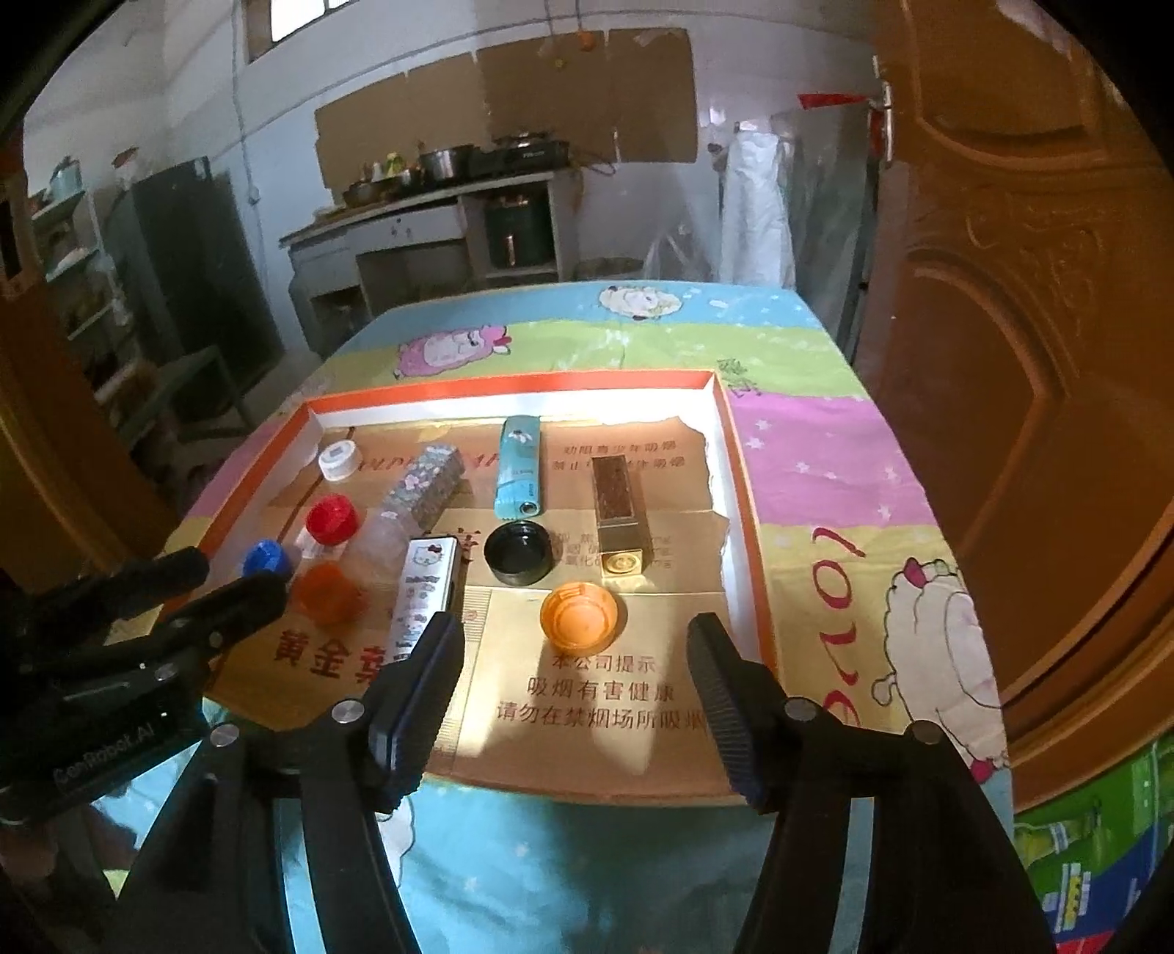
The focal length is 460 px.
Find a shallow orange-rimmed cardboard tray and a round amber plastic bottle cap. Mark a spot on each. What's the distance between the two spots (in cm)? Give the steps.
Shallow orange-rimmed cardboard tray: at (745, 514), depth ≈ 18.4 cm
Round amber plastic bottle cap: at (580, 613), depth ≈ 17.7 cm
Gap in the image plane ≈ 8.0 cm
Depth gap = 18.4 − 17.7 = 0.7 cm
Total distance = √(gap in the image plane² + depth gap²) = √(8.0² + 0.7²) = 8.0 cm
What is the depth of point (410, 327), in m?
0.47
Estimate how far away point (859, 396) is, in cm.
28.9
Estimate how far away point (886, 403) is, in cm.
74.7
